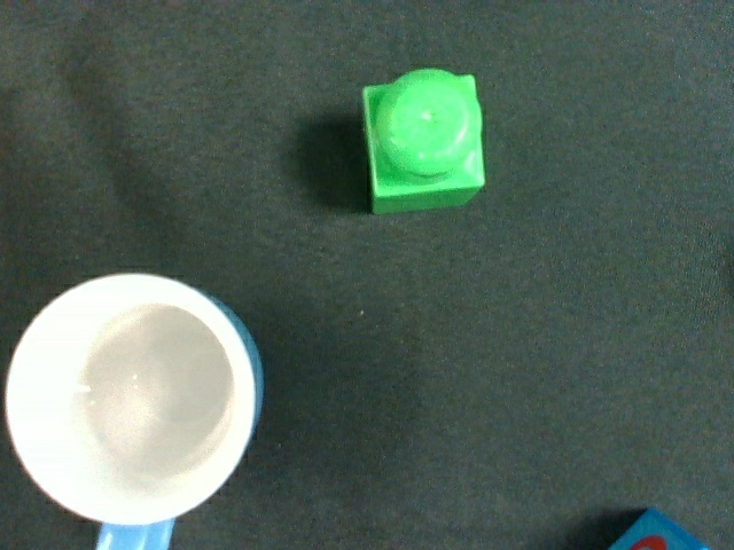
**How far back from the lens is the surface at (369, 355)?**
about 229mm

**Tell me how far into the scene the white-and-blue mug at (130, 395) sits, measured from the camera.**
about 213mm

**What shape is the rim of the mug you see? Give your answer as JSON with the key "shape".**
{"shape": "round"}

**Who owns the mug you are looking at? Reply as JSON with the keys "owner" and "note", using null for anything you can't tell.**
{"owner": null, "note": "I can't tell who owns the mug from this photo."}

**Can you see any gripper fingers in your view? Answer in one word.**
No

